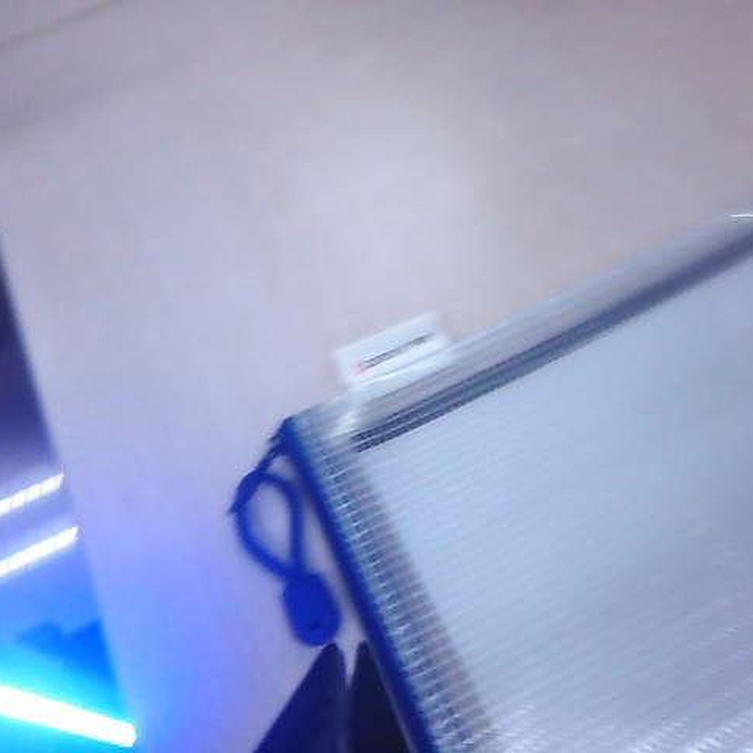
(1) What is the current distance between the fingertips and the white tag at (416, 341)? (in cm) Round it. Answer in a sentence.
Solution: The straight-line distance between the gripper tips and the white tag at (416, 341) is 18 cm.
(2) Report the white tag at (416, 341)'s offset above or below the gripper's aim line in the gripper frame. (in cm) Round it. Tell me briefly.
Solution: It's 5 cm down in the gripper's frame.
